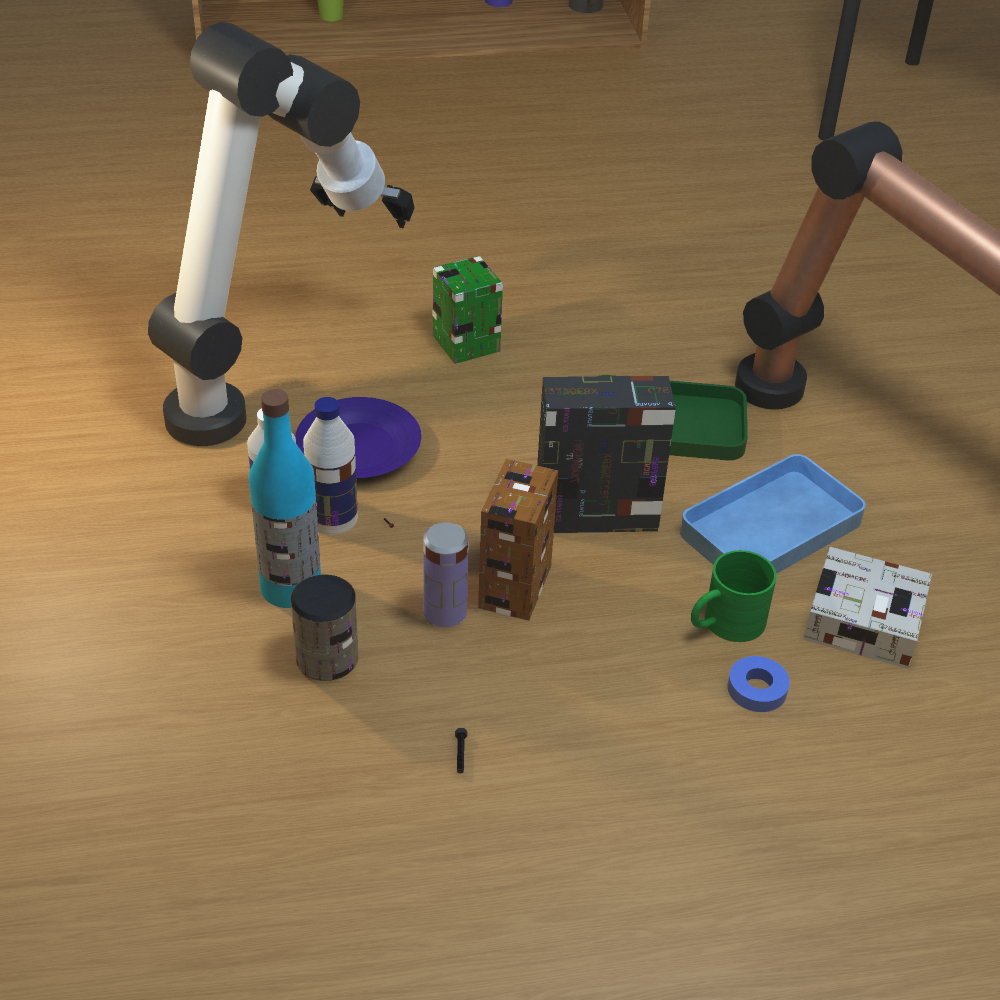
- distance camera the can at (325, 627)
[m]
- 1.72 meters
- distance camera the box at (467, 309)
[m]
- 2.19 meters
- Can you estimate how far the bottle at (332, 468) is from the box at (467, 309) in m?
- 0.41 meters
- How far is the bottle at (332, 468) from where the picture was taken in m?
- 1.90 meters
- Who's closer to the camera, the surface at (927, 363) or the surface at (624, 489)?
- The surface at (624, 489)
- Give me the range from the camera to the surface at (633, 348). [m]
- 2.29 meters
